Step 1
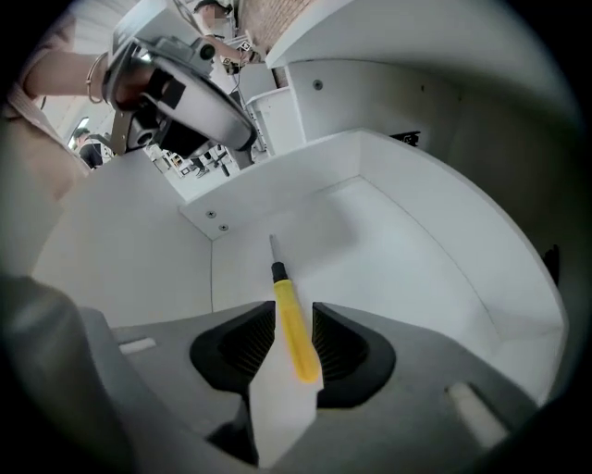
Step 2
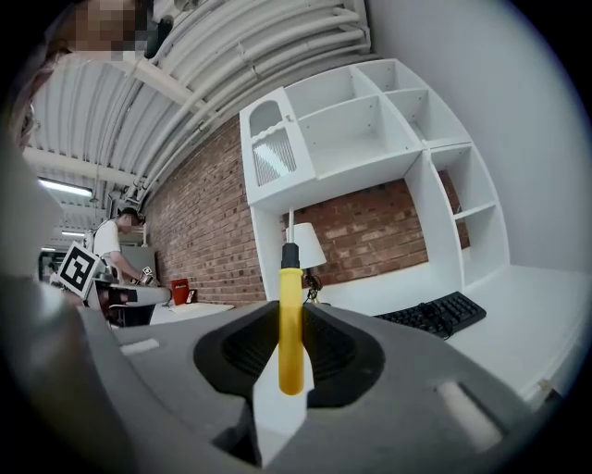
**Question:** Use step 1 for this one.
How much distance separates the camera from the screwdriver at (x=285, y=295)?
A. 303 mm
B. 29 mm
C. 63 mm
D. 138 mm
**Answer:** D

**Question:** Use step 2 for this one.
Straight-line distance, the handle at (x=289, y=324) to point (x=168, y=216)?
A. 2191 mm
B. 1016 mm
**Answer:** A

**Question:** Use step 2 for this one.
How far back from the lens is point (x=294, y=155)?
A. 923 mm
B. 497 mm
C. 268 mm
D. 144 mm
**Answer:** B

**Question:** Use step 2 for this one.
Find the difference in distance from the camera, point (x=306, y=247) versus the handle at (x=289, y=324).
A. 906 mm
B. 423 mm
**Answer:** B

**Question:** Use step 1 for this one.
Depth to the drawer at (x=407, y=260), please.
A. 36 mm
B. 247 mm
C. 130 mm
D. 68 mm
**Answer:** C

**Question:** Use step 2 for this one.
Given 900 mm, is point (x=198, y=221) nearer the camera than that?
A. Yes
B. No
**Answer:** B

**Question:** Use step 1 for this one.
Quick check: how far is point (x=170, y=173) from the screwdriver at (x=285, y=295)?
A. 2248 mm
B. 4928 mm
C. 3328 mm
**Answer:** C

